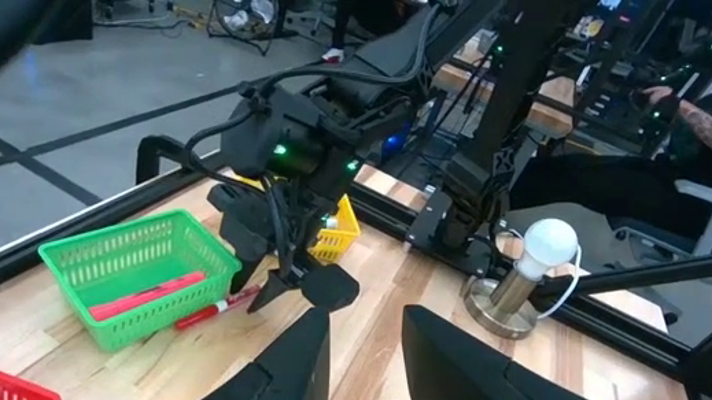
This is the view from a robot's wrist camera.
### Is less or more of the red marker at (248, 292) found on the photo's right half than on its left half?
Less.

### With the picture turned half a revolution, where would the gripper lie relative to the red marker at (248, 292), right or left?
Left.

